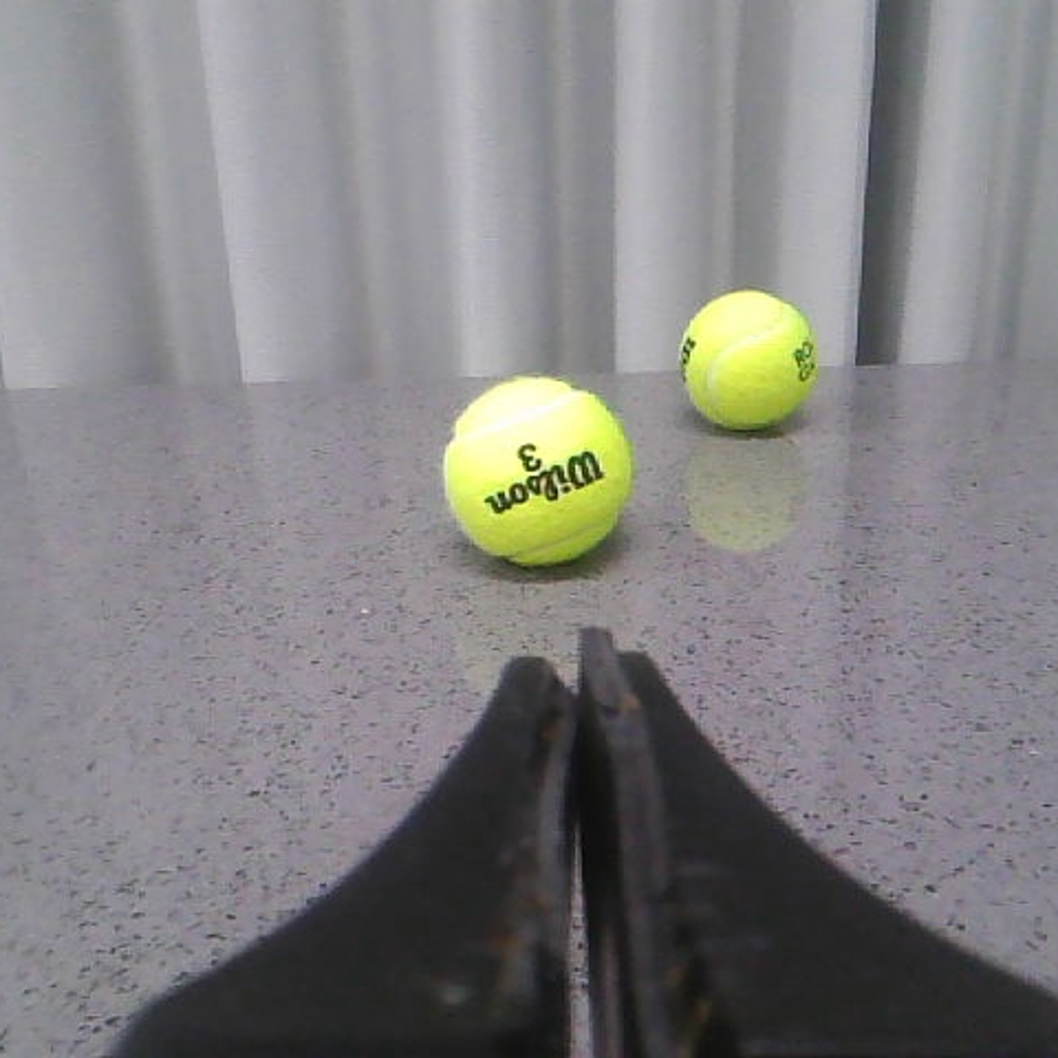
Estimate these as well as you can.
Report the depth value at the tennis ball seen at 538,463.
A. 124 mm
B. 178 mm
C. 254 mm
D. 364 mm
D.

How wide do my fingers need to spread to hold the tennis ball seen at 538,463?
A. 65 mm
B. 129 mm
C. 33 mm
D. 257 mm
A.

